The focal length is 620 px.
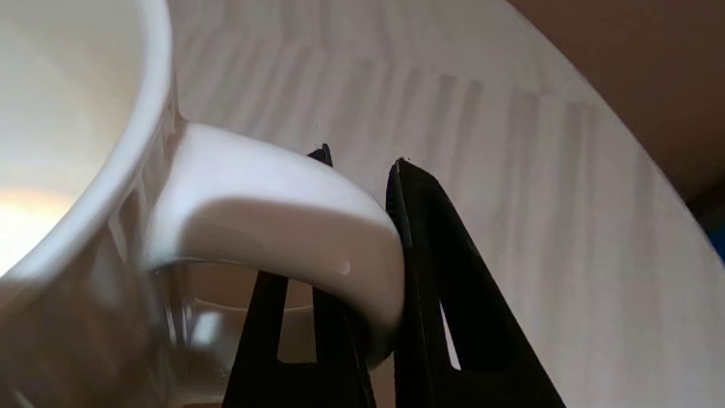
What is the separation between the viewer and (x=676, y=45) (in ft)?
1.295

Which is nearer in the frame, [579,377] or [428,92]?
[579,377]

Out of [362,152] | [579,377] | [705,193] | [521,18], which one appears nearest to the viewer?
[579,377]

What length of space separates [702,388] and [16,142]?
7.19 inches

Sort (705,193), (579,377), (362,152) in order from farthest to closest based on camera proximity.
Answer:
(705,193) → (362,152) → (579,377)

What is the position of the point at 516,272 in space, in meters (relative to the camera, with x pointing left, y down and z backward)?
(-0.043, 0.020, -0.179)

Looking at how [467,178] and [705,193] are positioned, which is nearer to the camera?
[467,178]

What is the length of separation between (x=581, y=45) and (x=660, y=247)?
241 millimetres

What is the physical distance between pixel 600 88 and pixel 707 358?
292 millimetres

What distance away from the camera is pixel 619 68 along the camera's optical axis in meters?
0.416

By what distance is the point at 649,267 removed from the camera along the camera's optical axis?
0.190 m

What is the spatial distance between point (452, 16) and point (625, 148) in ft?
0.251

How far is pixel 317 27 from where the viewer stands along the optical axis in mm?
211

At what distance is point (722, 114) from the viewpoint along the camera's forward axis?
0.450 metres

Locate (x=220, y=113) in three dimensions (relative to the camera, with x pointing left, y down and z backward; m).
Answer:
(0.044, -0.028, -0.185)

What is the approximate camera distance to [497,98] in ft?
0.698

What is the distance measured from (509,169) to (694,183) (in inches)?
15.66

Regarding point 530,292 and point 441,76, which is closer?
point 530,292

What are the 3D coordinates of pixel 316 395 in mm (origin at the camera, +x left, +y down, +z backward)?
(6, 23, -75)

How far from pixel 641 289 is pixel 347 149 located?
0.096 m

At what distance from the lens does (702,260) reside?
7.69 inches

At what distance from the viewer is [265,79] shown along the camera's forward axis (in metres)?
0.195

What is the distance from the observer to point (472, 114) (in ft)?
0.678
